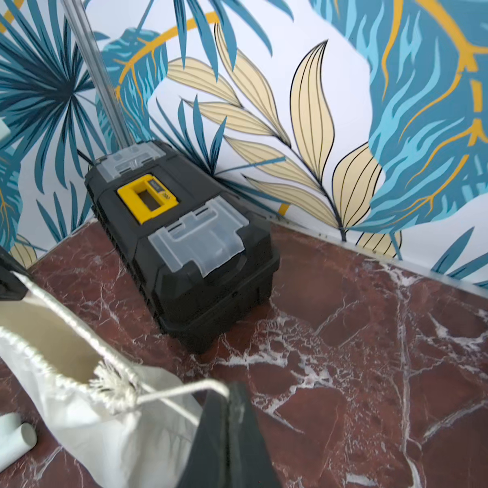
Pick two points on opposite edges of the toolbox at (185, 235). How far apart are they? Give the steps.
True span ≈ 19.5 cm
Endpoints: (128, 268), (241, 204)
Span in the image = √((241 − 128)² + (268 − 204)²) = 130 px
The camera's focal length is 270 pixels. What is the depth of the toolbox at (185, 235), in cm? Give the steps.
Distance from the camera = focal length × true span / span in the image = 270 × 19.5 / 130 = 40.5 cm
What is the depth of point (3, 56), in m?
0.563
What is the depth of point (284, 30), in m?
0.437
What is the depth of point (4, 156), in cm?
61.6
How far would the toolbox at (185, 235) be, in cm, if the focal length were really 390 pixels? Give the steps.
Distance from the camera = focal length × true span / span in the image = 390 × 19.5 / 130 = 58.5 cm
